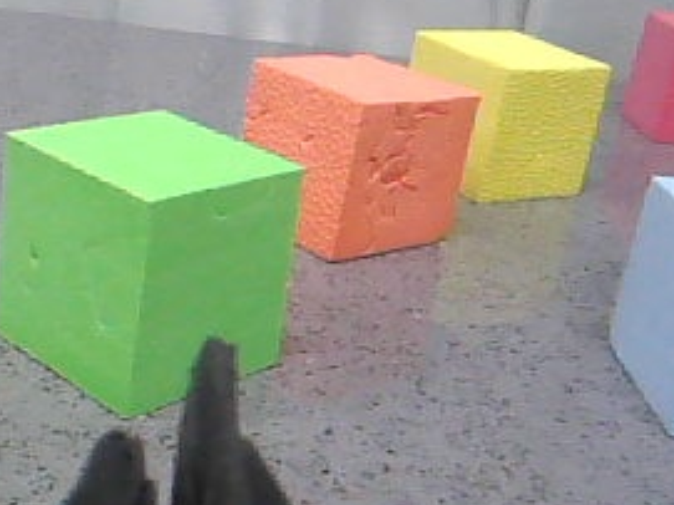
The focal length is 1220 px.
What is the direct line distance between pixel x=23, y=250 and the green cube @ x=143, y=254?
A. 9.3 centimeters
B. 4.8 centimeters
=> B
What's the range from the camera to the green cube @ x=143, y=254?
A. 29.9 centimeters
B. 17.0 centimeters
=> A
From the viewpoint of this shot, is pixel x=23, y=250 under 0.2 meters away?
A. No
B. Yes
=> A
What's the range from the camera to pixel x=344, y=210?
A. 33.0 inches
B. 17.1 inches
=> B
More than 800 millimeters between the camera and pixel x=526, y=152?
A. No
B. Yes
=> A
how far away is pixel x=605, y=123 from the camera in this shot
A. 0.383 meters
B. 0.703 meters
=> B
